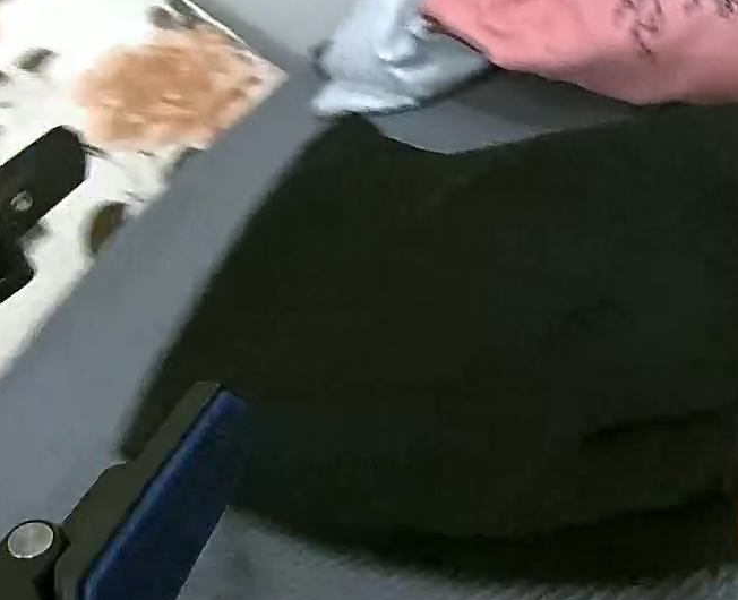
Prompt: Estimate how far the spot at pixel (509,251) lies from the spot at pixel (262,408) in the physical scene.
Response: 124 mm.

Prompt: What is the distance between the spot at pixel (104,379) and the spot at pixel (661,387), measured point to point?
Response: 331 mm.

Prompt: Where along the depth axis is the spot at pixel (661,387), counting from the camera?
Response: 198 mm.

Prompt: The spot at pixel (219,163) is how far from the camera?
Response: 556 mm.

Prompt: I need to know: is the spot at pixel (675,230) over 100 mm from the camera? (yes/no)
Response: Yes.

Prompt: Estimate the distance from the camera to the spot at pixel (254,514).
Response: 293 mm.

